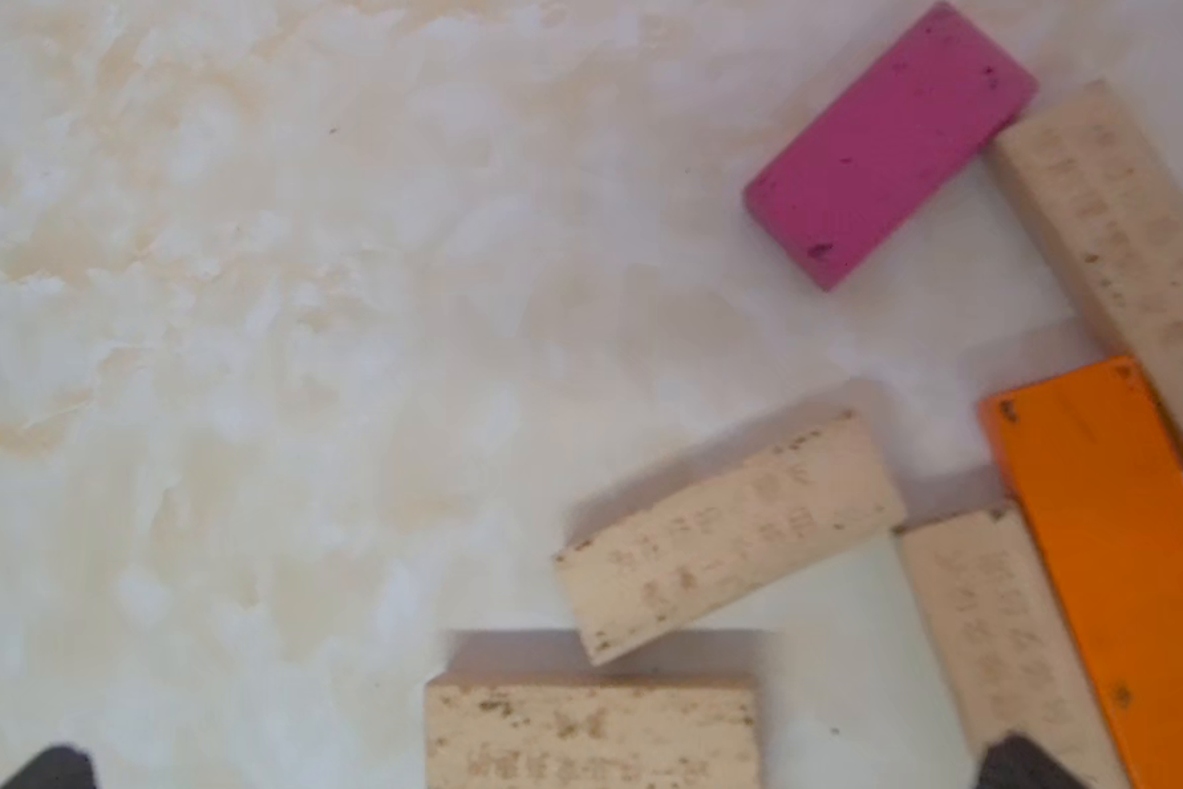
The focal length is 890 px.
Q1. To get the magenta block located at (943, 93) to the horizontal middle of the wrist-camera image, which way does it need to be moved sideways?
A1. Left.

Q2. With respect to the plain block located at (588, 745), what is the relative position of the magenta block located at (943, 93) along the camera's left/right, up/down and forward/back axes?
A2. Right 8.0 cm, up 13.4 cm, forward 0.3 cm.

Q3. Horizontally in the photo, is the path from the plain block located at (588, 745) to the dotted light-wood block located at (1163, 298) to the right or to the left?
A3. Right.

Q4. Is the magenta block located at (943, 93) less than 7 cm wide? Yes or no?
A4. Yes.

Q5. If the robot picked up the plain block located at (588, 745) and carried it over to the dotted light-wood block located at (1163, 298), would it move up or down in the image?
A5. Up.

